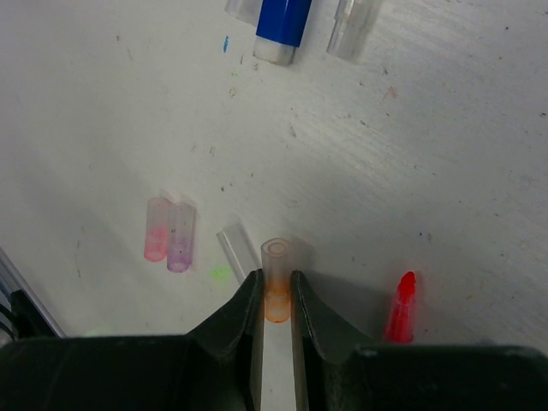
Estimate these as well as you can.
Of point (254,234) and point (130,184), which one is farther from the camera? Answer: Point (130,184) is further away.
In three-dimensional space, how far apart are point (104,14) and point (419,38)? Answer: Looks like 6.5 inches.
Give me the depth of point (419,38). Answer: About 3.9 inches from the camera.
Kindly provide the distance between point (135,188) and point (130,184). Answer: I'd say 0.2 inches.
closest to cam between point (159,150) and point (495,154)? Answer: Point (495,154), by the look of it.
